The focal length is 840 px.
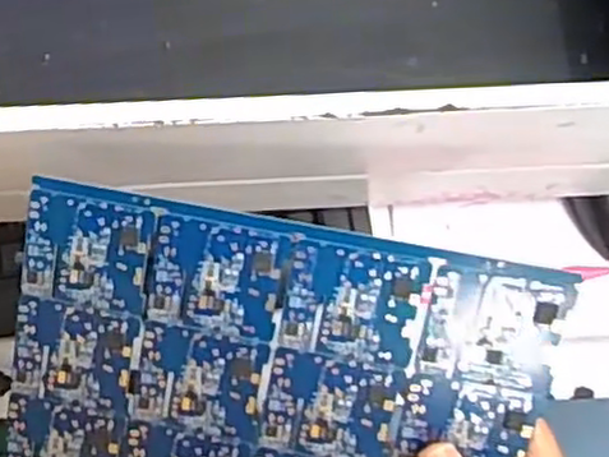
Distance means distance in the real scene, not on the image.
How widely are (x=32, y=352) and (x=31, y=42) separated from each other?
0.14m

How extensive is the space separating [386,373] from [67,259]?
0.402 ft

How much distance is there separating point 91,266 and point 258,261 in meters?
0.06

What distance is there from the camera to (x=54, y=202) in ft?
0.97

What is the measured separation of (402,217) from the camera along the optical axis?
1.599ft

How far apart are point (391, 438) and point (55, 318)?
0.13 meters

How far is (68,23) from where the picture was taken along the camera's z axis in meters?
0.37

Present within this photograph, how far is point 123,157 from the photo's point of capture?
354 mm

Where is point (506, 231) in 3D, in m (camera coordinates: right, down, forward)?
(0.109, 0.001, 0.495)

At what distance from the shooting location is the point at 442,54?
39.8cm

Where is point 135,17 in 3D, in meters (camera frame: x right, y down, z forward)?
(-0.078, -0.098, 0.379)

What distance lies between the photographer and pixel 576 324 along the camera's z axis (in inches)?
20.26

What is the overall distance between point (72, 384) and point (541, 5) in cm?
27.5

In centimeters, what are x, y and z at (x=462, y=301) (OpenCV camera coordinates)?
(5.3, 2.5, 30.8)

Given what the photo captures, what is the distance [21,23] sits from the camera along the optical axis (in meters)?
0.37

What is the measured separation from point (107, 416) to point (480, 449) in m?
0.14

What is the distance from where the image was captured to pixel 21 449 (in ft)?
1.07

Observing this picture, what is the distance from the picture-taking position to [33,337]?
12.26 inches
